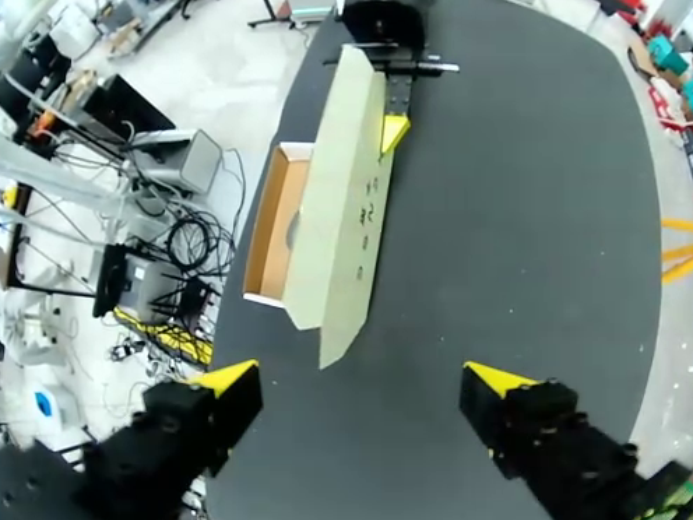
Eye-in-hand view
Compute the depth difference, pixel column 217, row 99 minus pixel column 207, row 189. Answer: 0.242 metres
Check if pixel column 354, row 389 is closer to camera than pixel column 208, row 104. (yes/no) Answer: yes
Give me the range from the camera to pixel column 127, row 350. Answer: 1.179 metres
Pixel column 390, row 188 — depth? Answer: 0.363 metres
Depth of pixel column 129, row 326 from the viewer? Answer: 1.199 metres
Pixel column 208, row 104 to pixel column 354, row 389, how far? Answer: 1.686 metres
